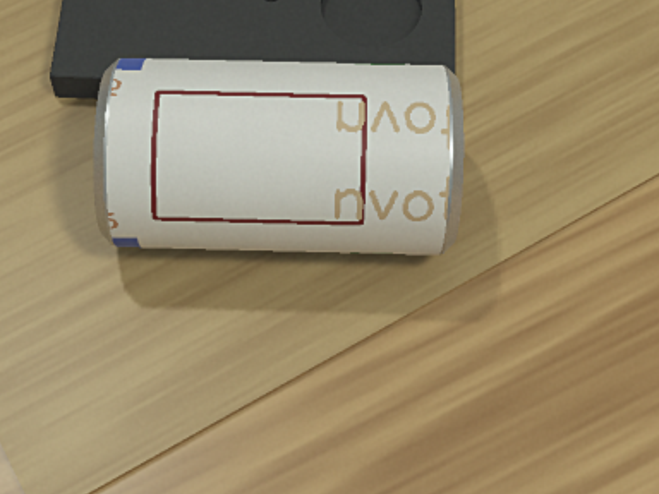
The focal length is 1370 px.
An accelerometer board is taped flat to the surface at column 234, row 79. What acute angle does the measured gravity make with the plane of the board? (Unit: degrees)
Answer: 68 degrees
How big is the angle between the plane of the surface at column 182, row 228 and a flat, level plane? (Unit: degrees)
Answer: 80 degrees
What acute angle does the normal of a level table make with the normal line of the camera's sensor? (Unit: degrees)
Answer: 26 degrees
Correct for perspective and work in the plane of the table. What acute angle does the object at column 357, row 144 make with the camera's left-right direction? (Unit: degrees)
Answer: 1 degree
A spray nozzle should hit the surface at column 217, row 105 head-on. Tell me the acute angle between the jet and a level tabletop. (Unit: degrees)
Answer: 90 degrees
